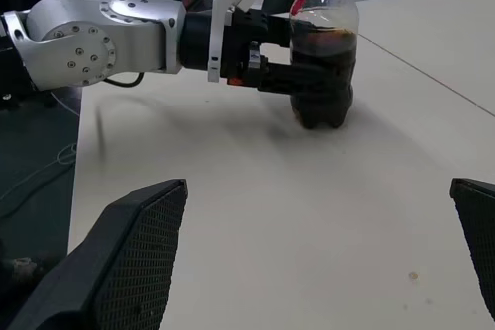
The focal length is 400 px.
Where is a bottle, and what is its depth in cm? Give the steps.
Position in the image: (325, 18)
Opposite edges: (291, 34), (356, 34)
Span in the image = 356 - 291 = 65 px
True span ≈ 5.4 cm
Depth = focal length × true span / span in the image = 400 × 5.4 / 65 = 33.2 cm
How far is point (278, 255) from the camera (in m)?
0.254
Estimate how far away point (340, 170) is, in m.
0.321
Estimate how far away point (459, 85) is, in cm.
43.1
